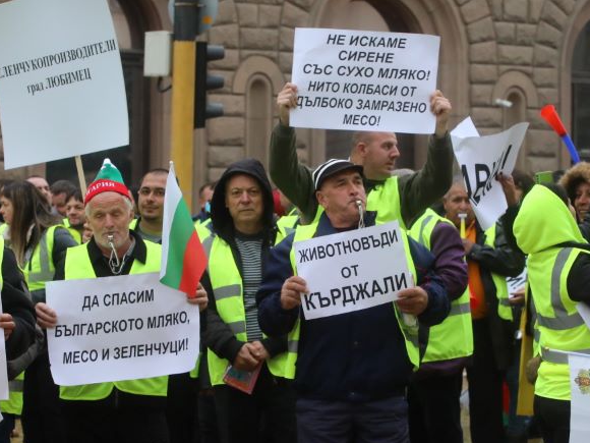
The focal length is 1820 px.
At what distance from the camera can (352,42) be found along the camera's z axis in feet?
33.2

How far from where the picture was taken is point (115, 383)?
28.4 ft

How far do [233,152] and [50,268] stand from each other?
1528cm

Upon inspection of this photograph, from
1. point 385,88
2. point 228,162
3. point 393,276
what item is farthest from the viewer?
point 228,162

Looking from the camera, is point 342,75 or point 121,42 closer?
point 342,75

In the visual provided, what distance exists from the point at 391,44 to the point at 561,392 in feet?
8.57

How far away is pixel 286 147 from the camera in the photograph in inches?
383

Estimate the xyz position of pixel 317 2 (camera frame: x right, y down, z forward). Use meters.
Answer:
(0.34, -3.26, 27.13)

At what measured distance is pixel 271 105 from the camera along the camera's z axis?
2637 cm

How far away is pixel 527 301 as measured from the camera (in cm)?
1193

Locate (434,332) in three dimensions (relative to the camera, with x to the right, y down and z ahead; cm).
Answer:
(80, 64, 1048)

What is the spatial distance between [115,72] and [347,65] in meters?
1.28

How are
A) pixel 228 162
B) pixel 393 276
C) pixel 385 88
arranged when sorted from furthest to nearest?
pixel 228 162
pixel 385 88
pixel 393 276

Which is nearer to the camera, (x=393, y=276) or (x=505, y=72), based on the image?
(x=393, y=276)

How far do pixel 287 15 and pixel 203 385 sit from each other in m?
16.5

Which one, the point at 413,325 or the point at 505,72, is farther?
the point at 505,72

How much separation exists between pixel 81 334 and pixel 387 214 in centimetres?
207

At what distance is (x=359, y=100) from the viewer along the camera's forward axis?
10093 mm

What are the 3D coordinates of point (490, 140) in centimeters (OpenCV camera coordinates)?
(121, -50, 1122)

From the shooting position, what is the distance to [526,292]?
40.2 ft

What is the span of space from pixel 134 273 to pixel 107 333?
12.6 inches

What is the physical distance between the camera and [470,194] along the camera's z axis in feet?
37.5

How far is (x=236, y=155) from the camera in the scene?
26.2 m
